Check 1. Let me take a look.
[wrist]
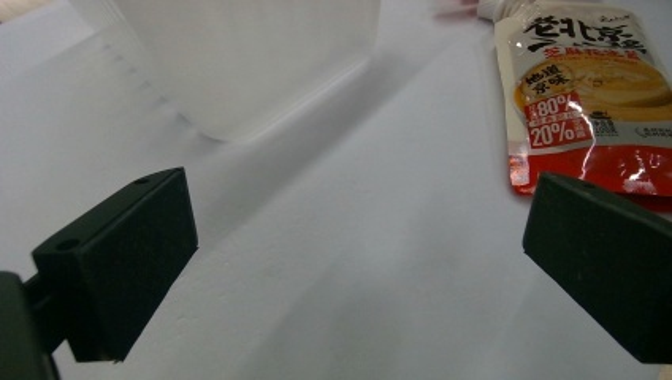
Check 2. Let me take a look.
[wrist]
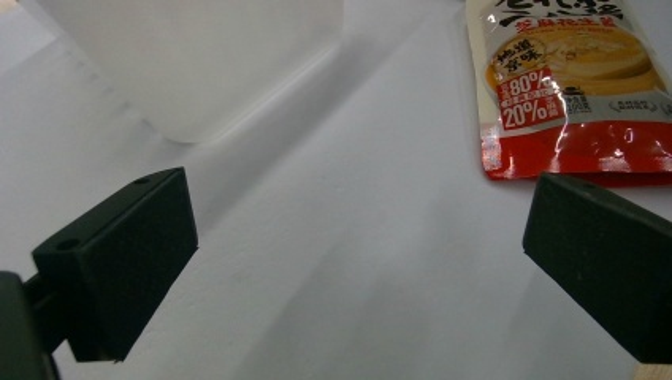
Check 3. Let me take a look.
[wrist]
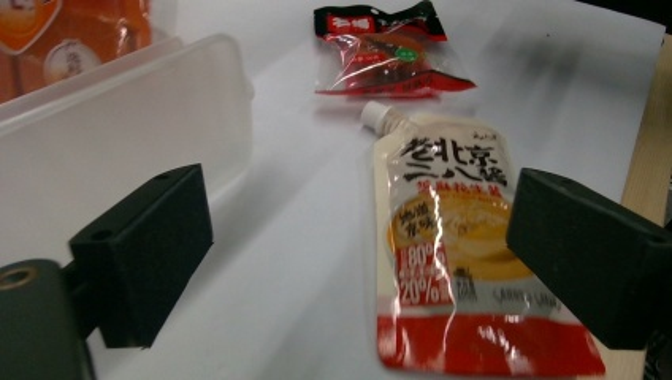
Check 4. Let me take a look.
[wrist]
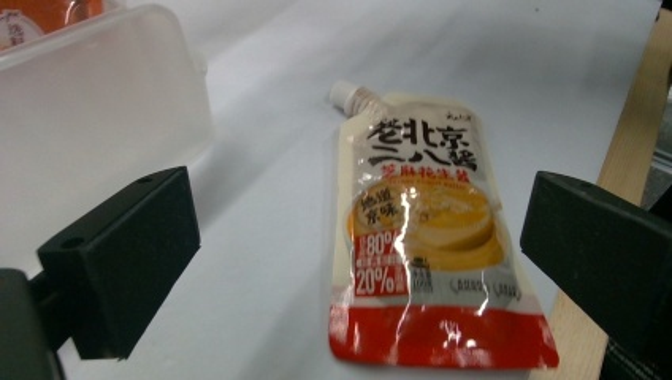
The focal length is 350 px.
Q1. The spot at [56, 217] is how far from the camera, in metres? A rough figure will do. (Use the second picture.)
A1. ~0.18 meters.

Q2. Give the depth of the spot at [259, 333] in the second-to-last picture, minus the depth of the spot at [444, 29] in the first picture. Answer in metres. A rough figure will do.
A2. -0.09 meters.

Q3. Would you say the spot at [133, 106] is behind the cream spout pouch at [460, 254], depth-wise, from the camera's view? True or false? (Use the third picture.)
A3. False.

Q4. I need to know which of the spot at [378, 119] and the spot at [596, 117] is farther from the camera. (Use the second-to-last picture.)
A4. The spot at [596, 117].

